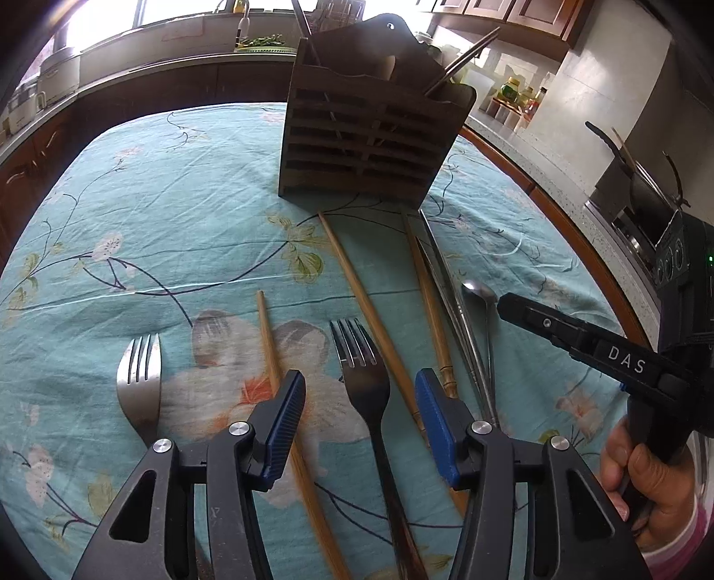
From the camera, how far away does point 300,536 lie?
3.92 inches

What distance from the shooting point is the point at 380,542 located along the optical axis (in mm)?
106

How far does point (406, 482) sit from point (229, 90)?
1.370 metres

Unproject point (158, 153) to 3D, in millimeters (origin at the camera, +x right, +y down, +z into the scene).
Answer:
(-255, -191, 240)

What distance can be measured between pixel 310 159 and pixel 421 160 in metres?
0.104

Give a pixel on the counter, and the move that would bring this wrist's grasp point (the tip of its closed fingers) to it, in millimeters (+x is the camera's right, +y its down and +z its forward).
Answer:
(147, 232), offset (-174, -94, 42)

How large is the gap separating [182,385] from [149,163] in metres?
0.281

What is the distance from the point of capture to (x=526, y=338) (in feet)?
0.723

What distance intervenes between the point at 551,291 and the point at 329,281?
0.878 feet

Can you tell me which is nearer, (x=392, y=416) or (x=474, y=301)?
(x=392, y=416)

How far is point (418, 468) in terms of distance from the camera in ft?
0.447

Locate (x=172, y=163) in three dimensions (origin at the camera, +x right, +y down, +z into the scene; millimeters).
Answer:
(-214, -161, 231)

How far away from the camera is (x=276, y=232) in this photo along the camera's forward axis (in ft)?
0.686

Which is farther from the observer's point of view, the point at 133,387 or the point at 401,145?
the point at 401,145

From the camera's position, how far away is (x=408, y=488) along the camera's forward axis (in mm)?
128

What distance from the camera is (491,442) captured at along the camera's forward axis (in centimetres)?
6.9

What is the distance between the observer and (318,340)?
167 mm

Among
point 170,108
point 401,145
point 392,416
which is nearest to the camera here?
point 392,416
